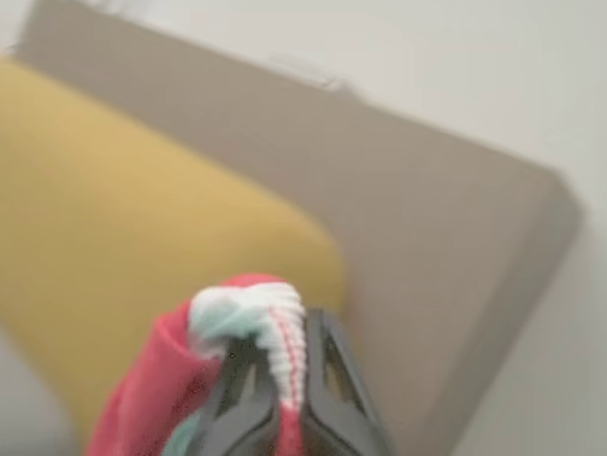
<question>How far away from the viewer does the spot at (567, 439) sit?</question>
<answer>Roughly 96.4 cm.</answer>
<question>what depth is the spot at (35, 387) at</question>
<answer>Roughly 69.8 cm.</answer>
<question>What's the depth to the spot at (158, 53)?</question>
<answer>Roughly 133.8 cm.</answer>
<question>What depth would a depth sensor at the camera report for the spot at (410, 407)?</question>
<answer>Roughly 86.8 cm.</answer>
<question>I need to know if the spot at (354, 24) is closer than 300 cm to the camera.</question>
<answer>Yes.</answer>
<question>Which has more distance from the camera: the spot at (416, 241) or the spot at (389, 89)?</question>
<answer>The spot at (389, 89).</answer>
